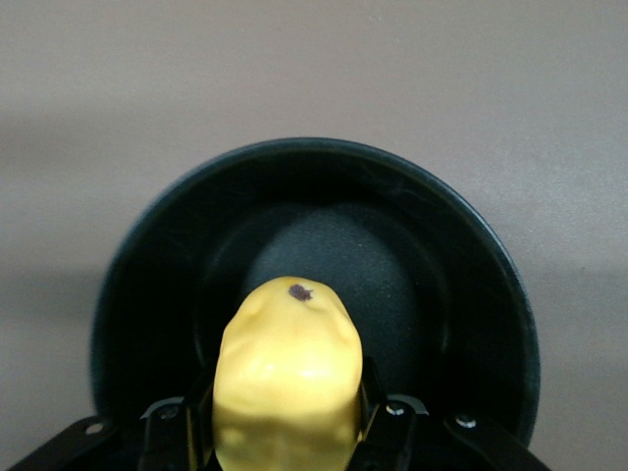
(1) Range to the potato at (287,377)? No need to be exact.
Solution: Around 12 centimeters.
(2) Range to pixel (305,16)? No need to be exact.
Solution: Around 23 centimeters.
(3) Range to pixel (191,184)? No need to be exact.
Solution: Around 15 centimeters.
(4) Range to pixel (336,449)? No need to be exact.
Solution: Around 13 centimeters.
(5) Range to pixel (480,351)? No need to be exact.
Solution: Around 18 centimeters.
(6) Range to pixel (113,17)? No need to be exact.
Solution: Around 25 centimeters.
